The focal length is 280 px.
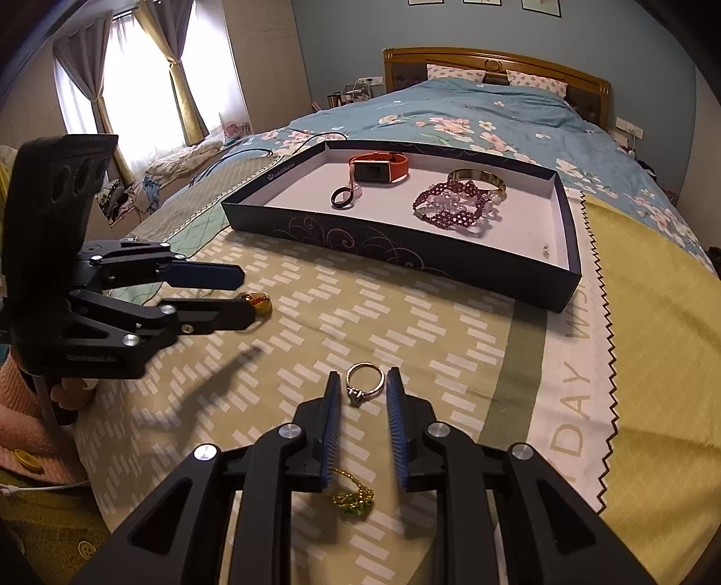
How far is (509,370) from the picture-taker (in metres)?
0.122

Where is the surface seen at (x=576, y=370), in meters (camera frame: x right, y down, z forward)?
(0.114, 0.031, 0.112)

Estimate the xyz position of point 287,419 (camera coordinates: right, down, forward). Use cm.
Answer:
(-3.5, 5.1, 12.1)

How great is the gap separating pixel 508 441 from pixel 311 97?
10.537 feet

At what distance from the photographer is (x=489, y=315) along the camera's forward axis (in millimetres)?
145

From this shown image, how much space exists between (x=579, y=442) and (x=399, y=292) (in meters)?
0.133

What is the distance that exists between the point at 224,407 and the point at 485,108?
4.601 feet

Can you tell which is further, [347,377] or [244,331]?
[244,331]

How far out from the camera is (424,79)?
1520 mm

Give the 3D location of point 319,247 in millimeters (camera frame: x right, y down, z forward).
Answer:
(-33, -49, 207)

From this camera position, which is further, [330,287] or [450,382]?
[330,287]

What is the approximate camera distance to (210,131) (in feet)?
6.279

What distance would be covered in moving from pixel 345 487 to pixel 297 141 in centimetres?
103.2

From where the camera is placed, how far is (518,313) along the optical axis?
0.143m

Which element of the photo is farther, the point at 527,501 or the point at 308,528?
the point at 308,528

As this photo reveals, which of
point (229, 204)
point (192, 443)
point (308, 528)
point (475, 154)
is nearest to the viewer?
point (308, 528)

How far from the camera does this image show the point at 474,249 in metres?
0.141

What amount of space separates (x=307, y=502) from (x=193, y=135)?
2.719 meters

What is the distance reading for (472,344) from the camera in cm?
13.5

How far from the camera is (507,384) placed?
0.117 metres

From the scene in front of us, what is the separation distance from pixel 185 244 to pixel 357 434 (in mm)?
264

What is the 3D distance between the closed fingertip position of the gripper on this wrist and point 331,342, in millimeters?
32

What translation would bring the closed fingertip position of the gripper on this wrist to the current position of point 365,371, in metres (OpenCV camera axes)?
(0.001, -0.007, 0.005)

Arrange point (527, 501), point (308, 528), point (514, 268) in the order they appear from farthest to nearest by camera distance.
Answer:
point (514, 268), point (308, 528), point (527, 501)

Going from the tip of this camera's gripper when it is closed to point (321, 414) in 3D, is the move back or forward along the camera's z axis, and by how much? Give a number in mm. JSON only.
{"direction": "back", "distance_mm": 38}

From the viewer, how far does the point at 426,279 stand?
169 mm

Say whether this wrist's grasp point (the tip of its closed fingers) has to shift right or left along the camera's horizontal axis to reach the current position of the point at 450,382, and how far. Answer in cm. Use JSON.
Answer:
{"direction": "right", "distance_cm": 4.1}
